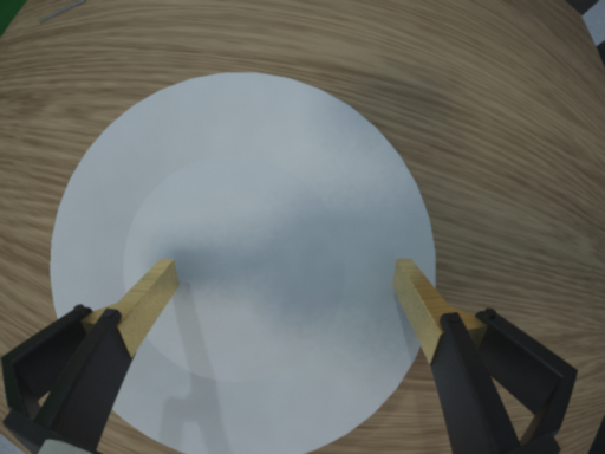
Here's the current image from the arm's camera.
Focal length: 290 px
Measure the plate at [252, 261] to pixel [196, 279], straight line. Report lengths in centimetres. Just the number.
3.0
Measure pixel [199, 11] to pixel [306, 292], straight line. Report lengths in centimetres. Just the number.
20.5
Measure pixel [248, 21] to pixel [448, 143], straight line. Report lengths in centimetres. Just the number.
15.6
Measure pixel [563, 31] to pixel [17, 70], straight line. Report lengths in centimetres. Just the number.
61.5
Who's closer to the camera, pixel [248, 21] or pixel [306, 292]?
pixel [306, 292]
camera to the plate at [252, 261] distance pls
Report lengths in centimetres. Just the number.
14.1
